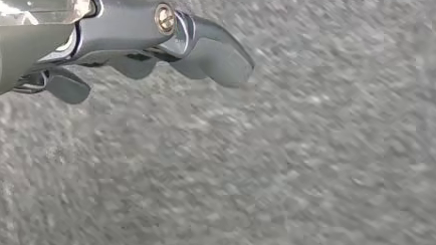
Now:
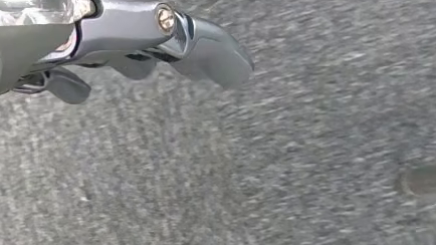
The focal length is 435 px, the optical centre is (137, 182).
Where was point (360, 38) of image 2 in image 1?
[434, 73]
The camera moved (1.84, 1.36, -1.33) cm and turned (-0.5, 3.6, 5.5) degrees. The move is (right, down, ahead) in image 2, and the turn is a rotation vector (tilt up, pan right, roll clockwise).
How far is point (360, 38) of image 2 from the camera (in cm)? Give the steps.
In image 1: (434, 73)
Lens distortion: too large to triangulate
Depth by eye ≈ 43.0 cm
